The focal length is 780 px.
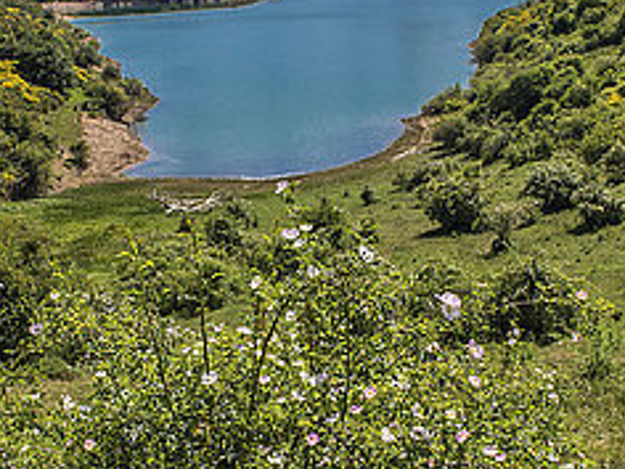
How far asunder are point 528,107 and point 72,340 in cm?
6167

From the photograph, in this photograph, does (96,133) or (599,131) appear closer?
(599,131)

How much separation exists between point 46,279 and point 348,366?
18.6 metres

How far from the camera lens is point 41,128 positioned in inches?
2569

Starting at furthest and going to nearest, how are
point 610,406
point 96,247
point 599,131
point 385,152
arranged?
point 385,152
point 599,131
point 96,247
point 610,406

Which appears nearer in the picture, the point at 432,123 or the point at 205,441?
the point at 205,441

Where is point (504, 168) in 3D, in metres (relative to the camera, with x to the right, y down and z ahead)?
(12.72, -4.29, 52.42)

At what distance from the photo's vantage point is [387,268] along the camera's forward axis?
5359mm

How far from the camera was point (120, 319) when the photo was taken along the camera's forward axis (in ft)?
17.4

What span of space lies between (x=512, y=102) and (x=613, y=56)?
13304 mm

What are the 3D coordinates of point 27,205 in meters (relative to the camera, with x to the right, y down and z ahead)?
(-18.92, -1.85, 51.44)

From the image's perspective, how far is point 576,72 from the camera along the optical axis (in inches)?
2640

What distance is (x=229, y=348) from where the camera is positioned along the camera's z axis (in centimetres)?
482

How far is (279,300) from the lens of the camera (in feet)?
15.9

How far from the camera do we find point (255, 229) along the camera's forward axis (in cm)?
3991

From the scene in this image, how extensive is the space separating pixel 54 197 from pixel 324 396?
54.4m

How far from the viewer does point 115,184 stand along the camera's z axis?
59439mm

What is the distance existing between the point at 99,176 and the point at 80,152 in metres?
3.08

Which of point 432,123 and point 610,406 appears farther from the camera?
point 432,123

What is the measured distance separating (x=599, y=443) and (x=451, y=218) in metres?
29.5

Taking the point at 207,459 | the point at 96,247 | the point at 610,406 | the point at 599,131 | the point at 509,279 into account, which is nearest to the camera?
the point at 207,459

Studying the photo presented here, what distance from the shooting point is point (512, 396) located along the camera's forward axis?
5.04 meters

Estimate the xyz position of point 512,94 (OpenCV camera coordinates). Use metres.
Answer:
(16.24, -11.30, 64.67)
